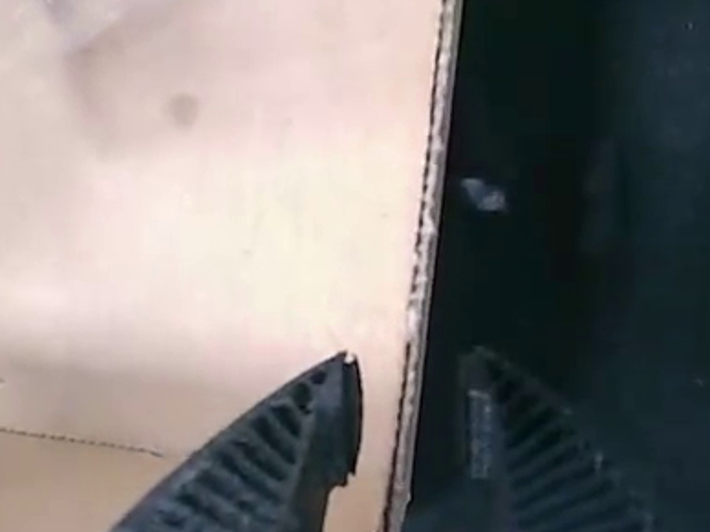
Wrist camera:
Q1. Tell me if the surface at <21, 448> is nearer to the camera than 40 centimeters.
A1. Yep.

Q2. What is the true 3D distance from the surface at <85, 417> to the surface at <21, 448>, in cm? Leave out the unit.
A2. 1.3

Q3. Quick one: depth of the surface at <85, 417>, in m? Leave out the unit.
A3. 0.175

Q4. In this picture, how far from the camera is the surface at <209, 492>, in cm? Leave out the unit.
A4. 10.3

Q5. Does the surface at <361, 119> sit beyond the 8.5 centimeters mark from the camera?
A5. Yep.

